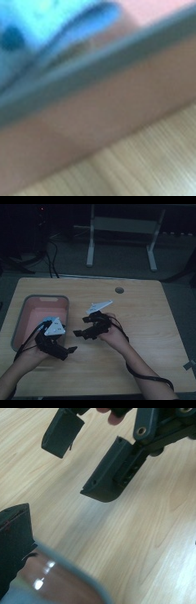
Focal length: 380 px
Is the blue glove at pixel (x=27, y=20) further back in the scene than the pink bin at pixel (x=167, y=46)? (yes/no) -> Yes
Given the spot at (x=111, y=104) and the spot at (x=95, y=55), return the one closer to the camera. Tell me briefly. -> It's the spot at (x=95, y=55).
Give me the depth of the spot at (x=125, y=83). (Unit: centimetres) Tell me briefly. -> Close to 18.4 centimetres.
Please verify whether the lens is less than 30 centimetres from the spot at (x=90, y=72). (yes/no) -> Yes
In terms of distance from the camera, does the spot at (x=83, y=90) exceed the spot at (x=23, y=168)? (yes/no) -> No
